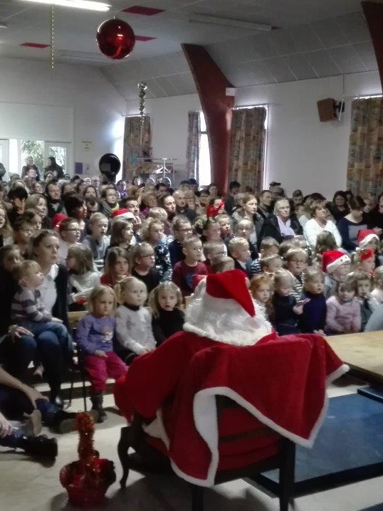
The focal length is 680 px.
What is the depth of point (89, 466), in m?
2.877
